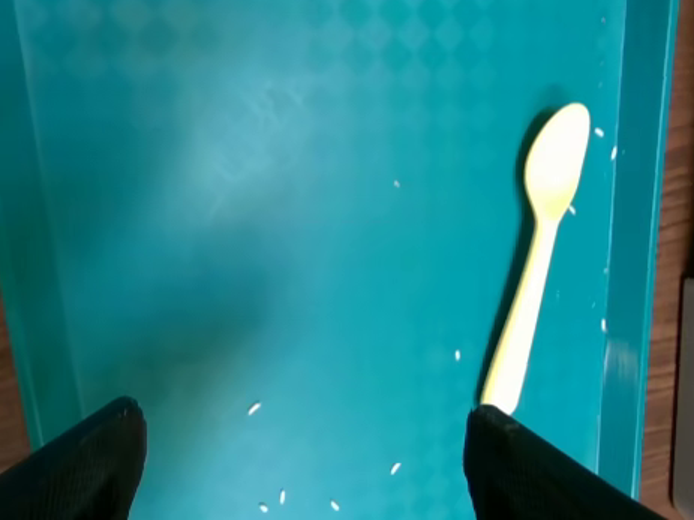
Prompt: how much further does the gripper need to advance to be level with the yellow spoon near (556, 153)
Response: The yellow spoon near (556, 153): 155mm.

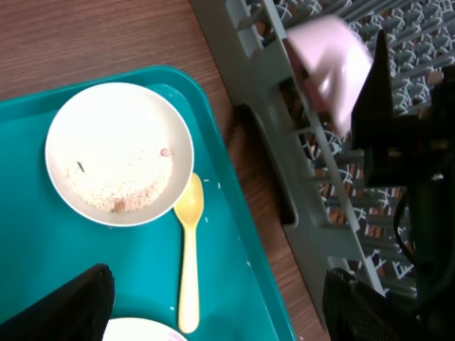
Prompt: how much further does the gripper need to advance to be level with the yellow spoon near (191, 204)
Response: The yellow spoon near (191, 204): 197mm.

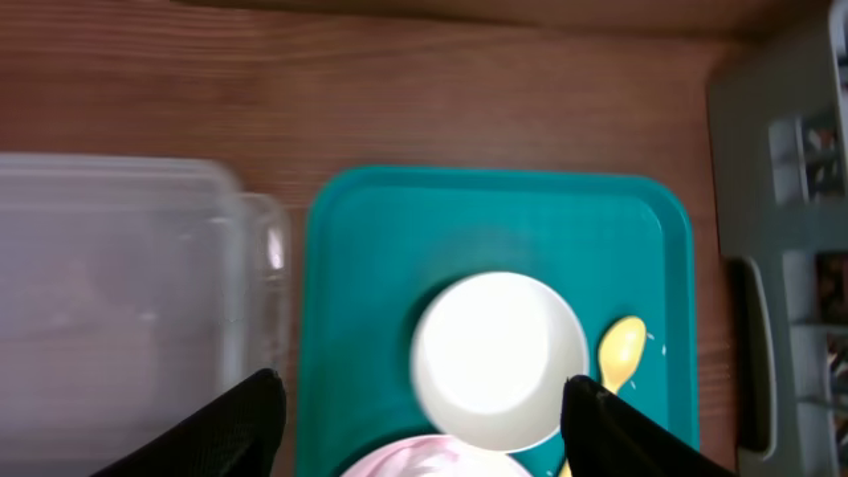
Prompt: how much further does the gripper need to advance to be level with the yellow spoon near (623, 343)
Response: The yellow spoon near (623, 343): 194mm.

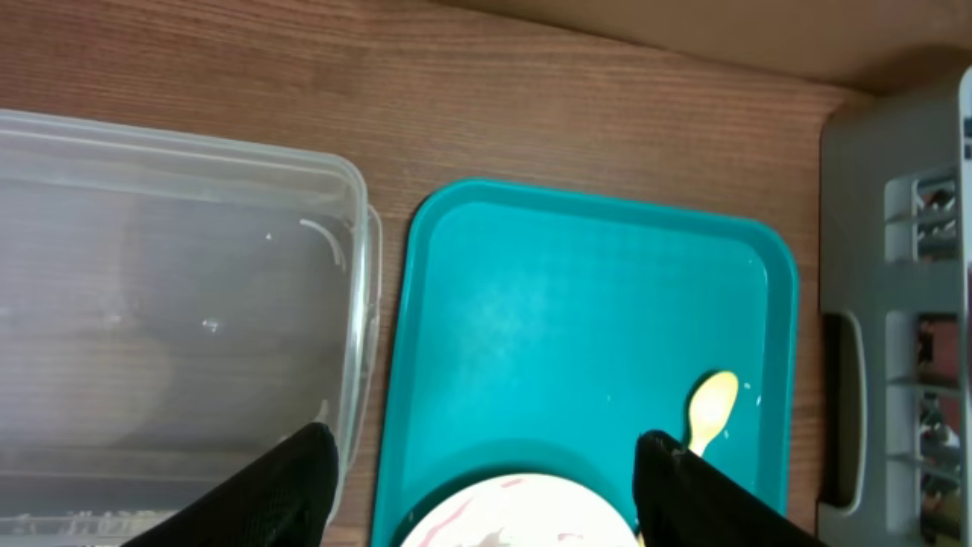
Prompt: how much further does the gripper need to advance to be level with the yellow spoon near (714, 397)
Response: The yellow spoon near (714, 397): 219mm.

